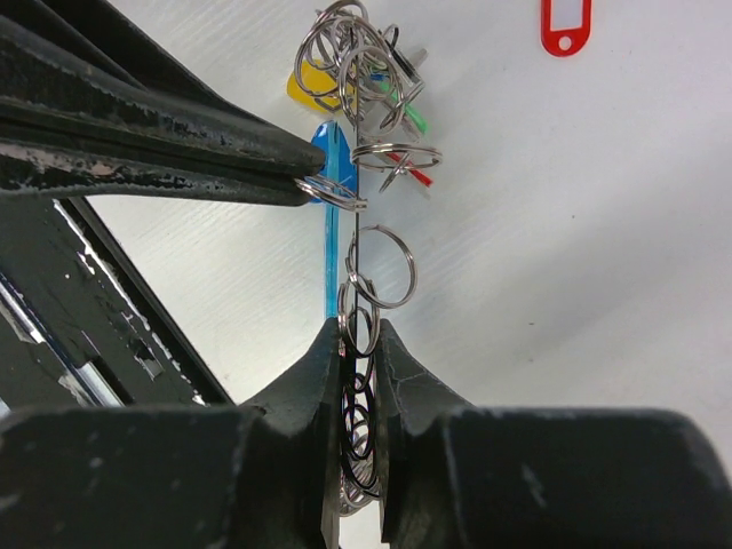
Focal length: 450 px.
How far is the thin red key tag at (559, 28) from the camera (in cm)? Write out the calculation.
Physical size ≈ 2.2 cm
Edge pixels: (541, 28), (589, 28)
Apparent size = 589 - 541 = 48 px
Depth = focal length · physical size / apparent size = 450 · 2.2 / 48 = 20.6 cm
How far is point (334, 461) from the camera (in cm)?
9.8
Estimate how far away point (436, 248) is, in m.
0.236
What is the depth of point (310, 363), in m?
0.102
